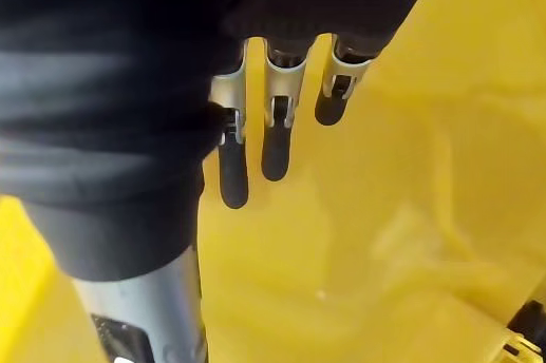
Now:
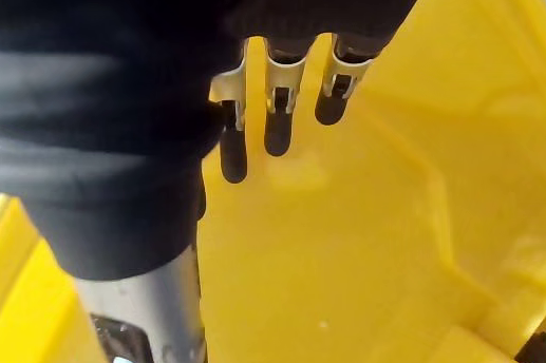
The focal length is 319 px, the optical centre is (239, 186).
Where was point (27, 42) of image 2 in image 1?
on the gripper
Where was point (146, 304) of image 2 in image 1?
on the gripper
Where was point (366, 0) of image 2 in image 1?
on the gripper
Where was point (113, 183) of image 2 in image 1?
on the gripper
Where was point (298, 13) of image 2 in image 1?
on the gripper
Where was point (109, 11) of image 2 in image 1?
on the gripper
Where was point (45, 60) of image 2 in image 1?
on the gripper
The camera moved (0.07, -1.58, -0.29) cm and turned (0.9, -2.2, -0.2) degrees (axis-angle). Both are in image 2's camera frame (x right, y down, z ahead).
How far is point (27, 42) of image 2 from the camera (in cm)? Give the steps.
Same point in image 1: it moves with the camera, so can't triangulate
Depth ≈ 4.2 cm
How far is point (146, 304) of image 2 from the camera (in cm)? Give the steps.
Same point in image 1: it moves with the camera, so can't triangulate
Depth ≈ 6.0 cm
